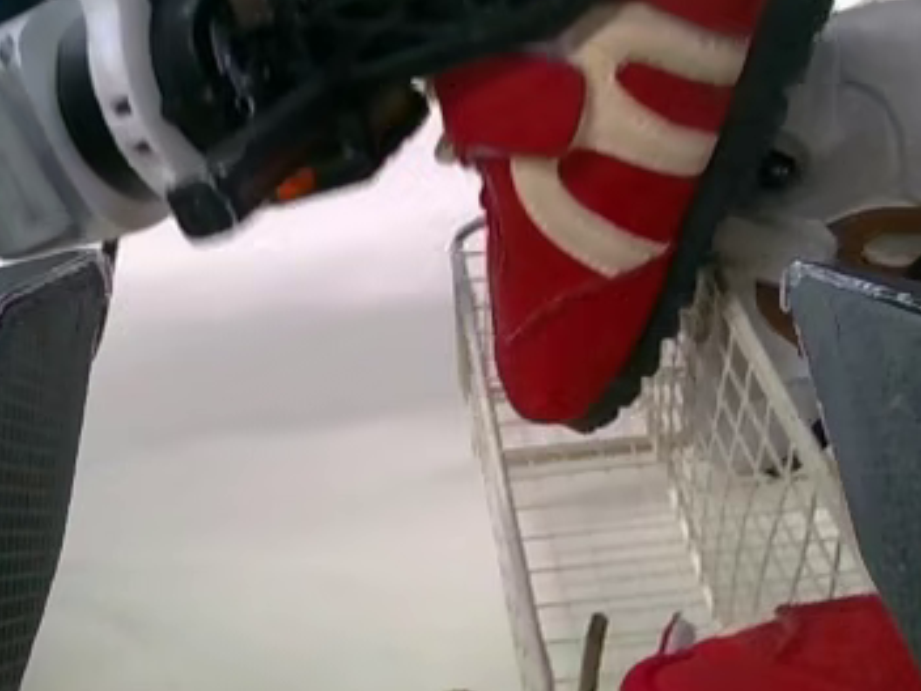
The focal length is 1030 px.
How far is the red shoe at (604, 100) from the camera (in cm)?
20.3
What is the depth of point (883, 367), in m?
0.087
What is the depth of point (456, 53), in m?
0.201
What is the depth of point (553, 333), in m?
0.244
